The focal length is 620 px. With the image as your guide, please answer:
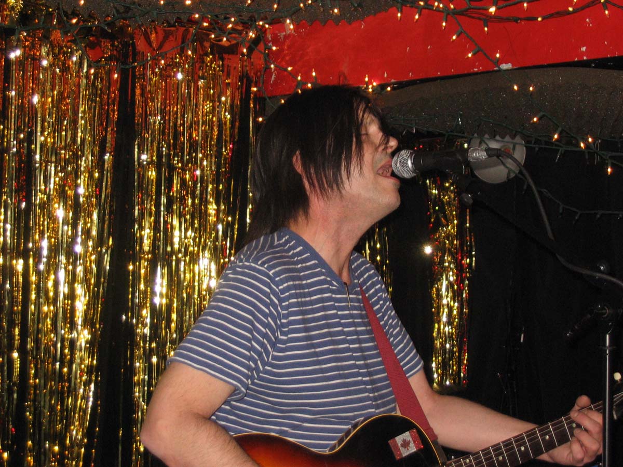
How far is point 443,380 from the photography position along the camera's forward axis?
15.4 ft

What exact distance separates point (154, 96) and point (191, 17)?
521 mm

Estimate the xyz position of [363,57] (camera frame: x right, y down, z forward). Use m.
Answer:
(0.26, -0.87, 3.05)

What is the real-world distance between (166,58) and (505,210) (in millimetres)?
2546

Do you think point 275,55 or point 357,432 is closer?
point 357,432

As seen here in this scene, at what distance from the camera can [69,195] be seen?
3.26 meters

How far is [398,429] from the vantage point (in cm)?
180

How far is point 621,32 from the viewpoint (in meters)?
2.45

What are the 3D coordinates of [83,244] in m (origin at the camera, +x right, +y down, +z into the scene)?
(-1.22, 0.06, 3.28)

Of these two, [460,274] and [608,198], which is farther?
[460,274]

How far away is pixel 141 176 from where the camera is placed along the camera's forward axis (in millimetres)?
3447

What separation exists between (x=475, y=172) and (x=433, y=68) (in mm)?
1376

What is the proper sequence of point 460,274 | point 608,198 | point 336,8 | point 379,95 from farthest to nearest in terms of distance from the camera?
1. point 460,274
2. point 608,198
3. point 379,95
4. point 336,8

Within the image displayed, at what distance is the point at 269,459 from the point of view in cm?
164

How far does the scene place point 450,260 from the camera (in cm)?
476

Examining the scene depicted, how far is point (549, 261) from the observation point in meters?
4.27

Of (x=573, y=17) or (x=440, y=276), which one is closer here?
(x=573, y=17)

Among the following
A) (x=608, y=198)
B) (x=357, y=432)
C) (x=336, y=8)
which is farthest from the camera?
(x=608, y=198)

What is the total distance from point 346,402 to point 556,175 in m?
3.00

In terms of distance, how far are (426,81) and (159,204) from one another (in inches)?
63.2

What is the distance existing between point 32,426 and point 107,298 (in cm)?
74

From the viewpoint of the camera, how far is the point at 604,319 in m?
1.46

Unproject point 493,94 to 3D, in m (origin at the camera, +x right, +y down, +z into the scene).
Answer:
(0.91, -0.69, 3.06)
